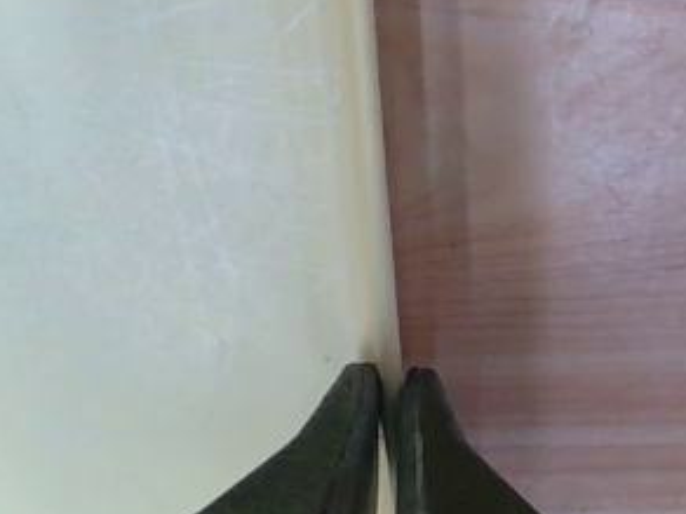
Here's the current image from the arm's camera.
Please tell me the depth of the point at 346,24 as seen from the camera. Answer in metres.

0.135 metres from the camera.

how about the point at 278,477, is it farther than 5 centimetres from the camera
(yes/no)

Yes.

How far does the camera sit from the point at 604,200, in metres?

Looks like 0.140 metres.

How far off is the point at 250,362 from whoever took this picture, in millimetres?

About 155 millimetres.

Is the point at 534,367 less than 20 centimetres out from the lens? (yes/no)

Yes.

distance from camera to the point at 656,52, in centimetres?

Roughly 13.1 centimetres from the viewpoint.

